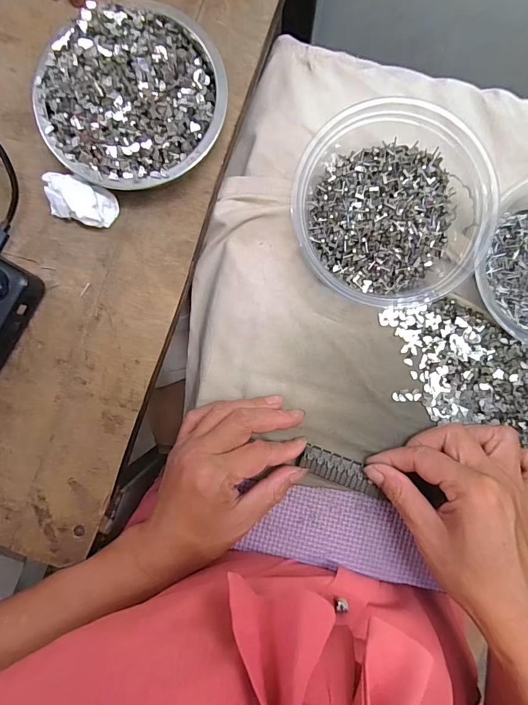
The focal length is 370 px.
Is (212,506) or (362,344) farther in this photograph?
(362,344)

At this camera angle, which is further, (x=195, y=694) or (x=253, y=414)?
(x=253, y=414)

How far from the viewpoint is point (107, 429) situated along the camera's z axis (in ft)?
0.856

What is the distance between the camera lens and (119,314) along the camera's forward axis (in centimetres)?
26.3

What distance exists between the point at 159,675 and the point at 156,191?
0.273m

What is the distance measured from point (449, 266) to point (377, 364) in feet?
0.291

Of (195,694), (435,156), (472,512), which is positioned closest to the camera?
(195,694)

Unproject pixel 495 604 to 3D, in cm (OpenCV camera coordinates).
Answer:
(12.5, 13.6, 20.4)

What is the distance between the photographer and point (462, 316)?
11.08 inches

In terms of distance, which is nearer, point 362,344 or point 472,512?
point 472,512

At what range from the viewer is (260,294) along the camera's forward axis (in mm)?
288

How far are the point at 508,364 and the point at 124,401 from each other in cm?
27.7

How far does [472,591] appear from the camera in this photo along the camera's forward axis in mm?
210

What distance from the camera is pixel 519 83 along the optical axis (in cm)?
47.0

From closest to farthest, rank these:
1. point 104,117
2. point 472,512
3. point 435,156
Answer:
point 472,512 → point 104,117 → point 435,156

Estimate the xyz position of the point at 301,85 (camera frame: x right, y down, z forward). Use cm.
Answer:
(3.1, -21.7, 30.1)

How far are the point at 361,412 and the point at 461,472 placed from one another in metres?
0.078

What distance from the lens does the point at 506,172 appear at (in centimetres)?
29.6

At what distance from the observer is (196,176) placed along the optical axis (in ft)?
0.872

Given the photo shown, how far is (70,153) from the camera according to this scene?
238 millimetres

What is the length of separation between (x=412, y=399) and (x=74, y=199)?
0.274 m

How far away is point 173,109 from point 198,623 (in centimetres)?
29.9

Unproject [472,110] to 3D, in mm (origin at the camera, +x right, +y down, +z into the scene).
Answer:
(169, -196, 298)
